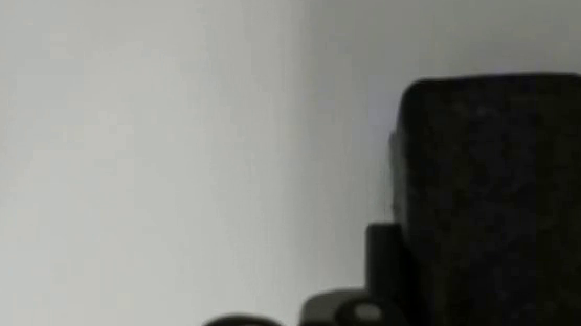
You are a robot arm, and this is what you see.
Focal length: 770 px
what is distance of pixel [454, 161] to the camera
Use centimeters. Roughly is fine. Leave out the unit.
15
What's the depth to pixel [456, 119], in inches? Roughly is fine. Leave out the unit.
6
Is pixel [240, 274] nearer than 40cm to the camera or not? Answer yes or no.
Yes
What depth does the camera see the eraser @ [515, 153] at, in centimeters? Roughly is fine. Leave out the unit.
15
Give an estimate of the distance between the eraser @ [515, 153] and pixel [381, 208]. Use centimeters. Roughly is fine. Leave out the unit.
7
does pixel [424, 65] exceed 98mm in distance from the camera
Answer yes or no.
Yes
